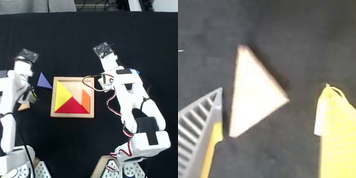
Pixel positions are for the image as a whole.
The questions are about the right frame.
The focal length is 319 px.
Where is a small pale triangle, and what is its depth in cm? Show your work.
Pixel: (252, 97)
Endpoints: (233, 91), (287, 96)
Size in the image = √((287 − 233)² + (96 − 91)²) = 54 px
Actual size ≈ 2.7 cm
Distance = focal length × actual size ÷ size in the image = 319 × 2.7 ÷ 54 = 16.0 cm
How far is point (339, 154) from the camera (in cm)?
9.2
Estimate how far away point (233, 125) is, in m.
0.167
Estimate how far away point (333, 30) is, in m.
0.149
